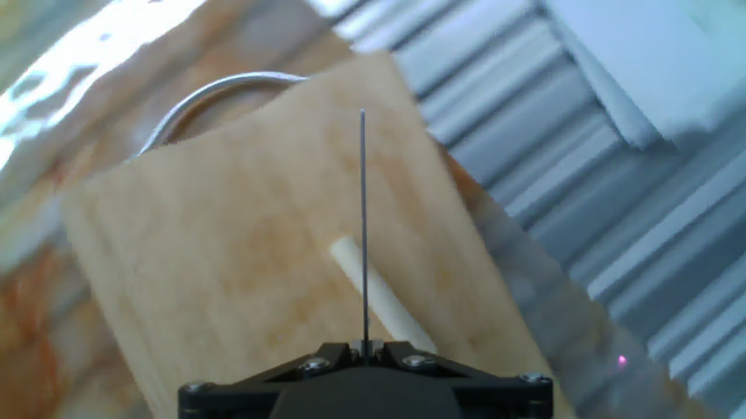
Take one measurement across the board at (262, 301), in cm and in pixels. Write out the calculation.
True size ≈ 23.4 cm
Opposite edges: (128, 363), (464, 209)
Apparent size = sqrt((464 - 128)^2 + (363 - 209)^2) = 370 px
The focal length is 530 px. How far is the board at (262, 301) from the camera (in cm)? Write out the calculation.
Depth = focal length * true size / apparent size = 530 * 23.4 / 370 = 33.5 cm
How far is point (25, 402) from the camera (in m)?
0.346
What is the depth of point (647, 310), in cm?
36.7
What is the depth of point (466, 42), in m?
0.368
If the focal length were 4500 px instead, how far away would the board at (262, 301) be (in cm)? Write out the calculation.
Depth = focal length * true size / apparent size = 4500 * 23.4 / 370 = 284.6 cm
